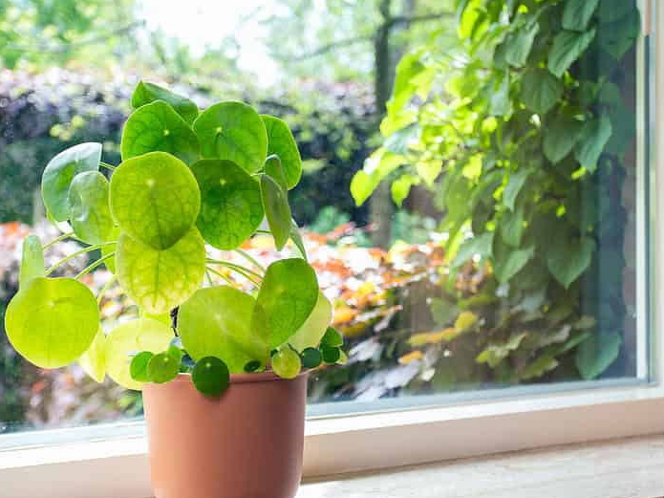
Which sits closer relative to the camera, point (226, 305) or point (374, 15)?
point (226, 305)

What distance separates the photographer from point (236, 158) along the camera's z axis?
0.82 meters

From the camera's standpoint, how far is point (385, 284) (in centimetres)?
133

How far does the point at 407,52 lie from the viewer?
4.48 ft

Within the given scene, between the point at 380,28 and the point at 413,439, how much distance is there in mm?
658

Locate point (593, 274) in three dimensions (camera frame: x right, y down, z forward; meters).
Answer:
(0.46, 0.05, 1.47)

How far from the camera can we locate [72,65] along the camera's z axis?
1.09m

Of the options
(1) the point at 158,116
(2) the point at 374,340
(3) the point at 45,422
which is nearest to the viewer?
(1) the point at 158,116

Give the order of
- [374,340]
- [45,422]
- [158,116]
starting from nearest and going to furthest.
[158,116] < [45,422] < [374,340]

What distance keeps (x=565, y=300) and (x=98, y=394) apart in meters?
0.82

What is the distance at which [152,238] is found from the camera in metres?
0.72

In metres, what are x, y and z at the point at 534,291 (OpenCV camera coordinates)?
(0.35, 0.07, 1.45)

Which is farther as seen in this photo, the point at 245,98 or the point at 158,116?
the point at 245,98

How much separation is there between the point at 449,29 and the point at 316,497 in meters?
0.81

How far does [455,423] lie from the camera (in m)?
1.20

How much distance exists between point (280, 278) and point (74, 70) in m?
0.51

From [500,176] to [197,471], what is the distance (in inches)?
33.7

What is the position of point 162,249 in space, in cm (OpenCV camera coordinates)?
(-15, 0, 72)

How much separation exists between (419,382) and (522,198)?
1.27ft

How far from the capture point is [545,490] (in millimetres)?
1053

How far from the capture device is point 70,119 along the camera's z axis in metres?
1.09

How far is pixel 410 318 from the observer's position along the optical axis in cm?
135

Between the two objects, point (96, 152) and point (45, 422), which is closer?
point (96, 152)
